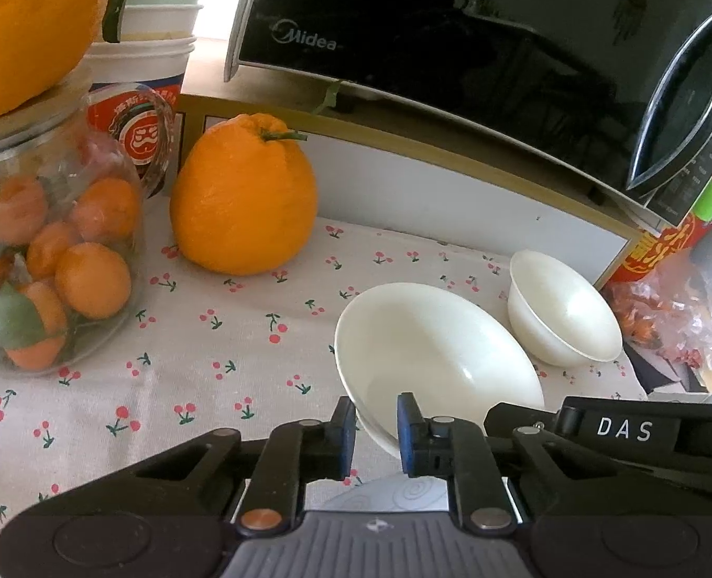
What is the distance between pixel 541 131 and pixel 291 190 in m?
0.195

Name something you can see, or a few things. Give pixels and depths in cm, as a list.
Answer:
- black microwave (483, 53): 21.7 cm
- smaller white bowl (561, 309): 31.1 cm
- large white bowl (431, 346): 21.4 cm

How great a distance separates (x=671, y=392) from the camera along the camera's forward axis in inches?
17.66

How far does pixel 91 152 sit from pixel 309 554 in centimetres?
18.2

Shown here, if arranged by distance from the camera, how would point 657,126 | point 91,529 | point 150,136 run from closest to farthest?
point 91,529
point 150,136
point 657,126

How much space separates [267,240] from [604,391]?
0.291 meters

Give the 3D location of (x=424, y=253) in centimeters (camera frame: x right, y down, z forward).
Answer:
(5.8, -3.1, 33.1)

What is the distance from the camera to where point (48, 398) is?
5.57 inches

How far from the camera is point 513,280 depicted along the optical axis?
266mm

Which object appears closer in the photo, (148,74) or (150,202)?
(148,74)

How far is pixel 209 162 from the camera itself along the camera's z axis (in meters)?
0.194

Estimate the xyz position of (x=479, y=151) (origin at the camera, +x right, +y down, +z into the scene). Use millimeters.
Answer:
(112, -128, 332)

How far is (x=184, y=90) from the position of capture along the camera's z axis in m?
0.255

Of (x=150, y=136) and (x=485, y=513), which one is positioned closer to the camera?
(x=485, y=513)

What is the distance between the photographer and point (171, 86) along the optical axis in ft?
0.677

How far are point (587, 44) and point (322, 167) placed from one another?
23.6cm

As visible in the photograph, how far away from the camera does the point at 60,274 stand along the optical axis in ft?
0.481

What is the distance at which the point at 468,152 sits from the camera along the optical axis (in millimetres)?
324
